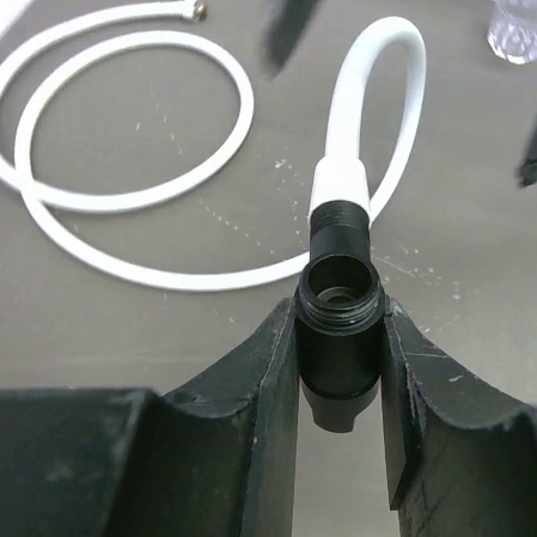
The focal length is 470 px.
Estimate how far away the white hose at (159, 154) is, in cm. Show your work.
Physical span ≈ 22.9 cm
Edges: (24, 201), (249, 124)
Span in the image = √((249 - 24)² + (201 - 124)²) = 238 px
Distance = focal length × physical span / span in the image = 470 × 22.9 / 238 = 45.2 cm
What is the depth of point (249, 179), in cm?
46.9
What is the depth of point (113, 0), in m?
0.598
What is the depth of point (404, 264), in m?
0.427
